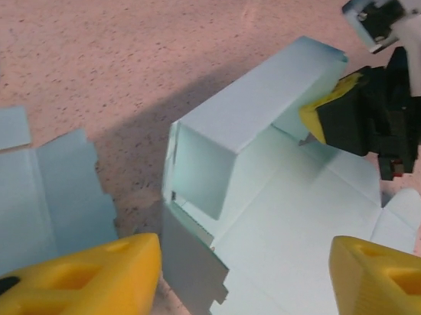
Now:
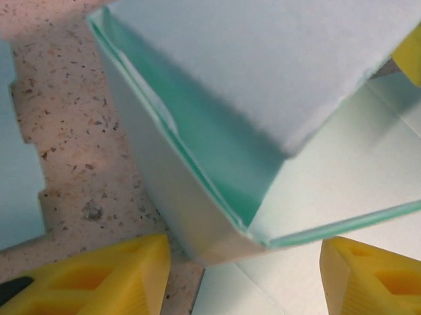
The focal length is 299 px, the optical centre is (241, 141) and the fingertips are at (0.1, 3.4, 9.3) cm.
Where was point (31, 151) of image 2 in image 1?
[108, 197]
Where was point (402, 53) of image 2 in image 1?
[311, 127]
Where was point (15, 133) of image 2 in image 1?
[98, 189]
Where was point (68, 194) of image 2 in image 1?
[123, 225]
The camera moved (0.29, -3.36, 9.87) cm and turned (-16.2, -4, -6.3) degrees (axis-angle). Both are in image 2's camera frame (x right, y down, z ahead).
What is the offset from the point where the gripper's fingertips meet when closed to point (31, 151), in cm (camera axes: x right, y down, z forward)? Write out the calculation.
In image 1: (108, 197)
Lens distortion: small
Corrected for the turn = (108, 197) rotated by (16.2, 4, 6.3) degrees = (132, 98)
Disparity in x = 132 − 31 = 101 px
Pixels from centre = 132 − 241 = -109 px
Depth = (focal length × move right − pixels from centre × move ahead) ÷ disparity = (299 × 0.29 − (-109) × 9.87) ÷ 101 = (86.71 − (-1075.83)) ÷ 101 = 1162.54 ÷ 101 = 11.5 cm
Right of the camera = (x − centre x) × depth ÷ focal length = (31 − 241) × 11.5 ÷ 299 = -8.1 cm
Down from the camera = (y − centre y) × depth ÷ focal length = (151 − 141) × 11.5 ÷ 299 = 0.4 cm
Offset = (right, down, depth) − fingertips = (-8.1, 0.4, 11.5) − (0.1, 3.4, 9.3) = (-8.2, -3.0, 2.2) cm
Between the fingers? no
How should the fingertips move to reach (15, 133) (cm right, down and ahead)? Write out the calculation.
In image 1: (98, 189)
Lens distortion: small
Corrected for the turn = (98, 189) rotated by (16.2, 4, 6.3) degrees = (123, 89)
Disparity in x = 123 − 15 = 108 px
Pixels from centre = 123 − 241 = -118 px
Depth = (focal length × move right − pixels from centre × move ahead) ÷ disparity = (299 × 0.29 − (-118) × 9.87) ÷ 108 = (86.71 − (-1164.66)) ÷ 108 = 1251.37 ÷ 108 = 11.6 cm
Right of the camera = (x − centre x) × depth ÷ focal length = (15 − 241) × 11.6 ÷ 299 = -8.8 cm
Down from the camera = (y − centre y) × depth ÷ focal length = (133 − 141) × 11.6 ÷ 299 = -0.3 cm
Offset = (right, down, depth) − fingertips = (-8.8, -0.3, 11.6) − (0.1, 3.4, 9.3) = (-8.9, -3.7, 2.3) cm
Between the fingers? no
